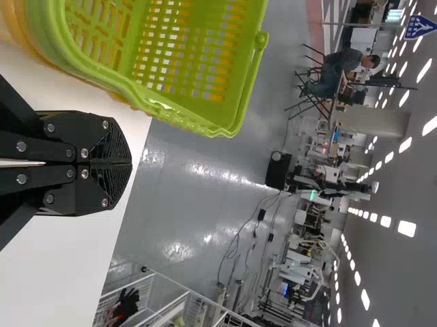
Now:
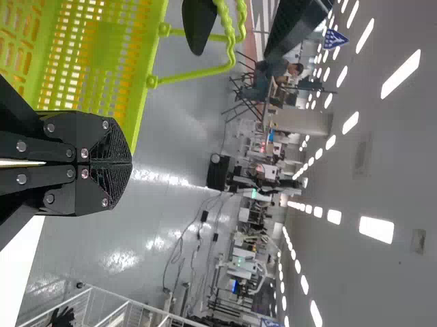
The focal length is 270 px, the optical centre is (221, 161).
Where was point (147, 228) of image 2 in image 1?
[207, 221]
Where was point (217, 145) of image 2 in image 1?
[279, 142]
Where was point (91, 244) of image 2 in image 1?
[156, 231]
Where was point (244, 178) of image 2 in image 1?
[306, 179]
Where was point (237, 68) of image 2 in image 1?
[303, 62]
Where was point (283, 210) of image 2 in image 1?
[342, 217]
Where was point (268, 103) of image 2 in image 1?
[336, 100]
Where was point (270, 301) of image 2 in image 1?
[323, 311]
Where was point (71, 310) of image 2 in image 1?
[136, 292]
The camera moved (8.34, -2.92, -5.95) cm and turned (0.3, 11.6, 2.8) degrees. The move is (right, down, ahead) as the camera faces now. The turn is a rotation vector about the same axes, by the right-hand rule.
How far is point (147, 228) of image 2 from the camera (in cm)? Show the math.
In image 1: (207, 221)
Lens distortion: small
With the camera's turn undone = (207, 221) rotated by (-0.3, -11.6, -2.8) degrees = (154, 226)
Disparity in x = 154 - 147 = 7 px, too small to triangulate
Depth by eye: about 266.6 cm
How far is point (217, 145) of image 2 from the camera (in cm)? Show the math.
In image 1: (279, 142)
Lens distortion: small
With the camera's turn undone = (279, 142) rotated by (-0.3, -11.6, -2.8) degrees = (223, 142)
Disparity in x = 223 - 217 = 6 px, too small to triangulate
Depth by eye: about 473.1 cm
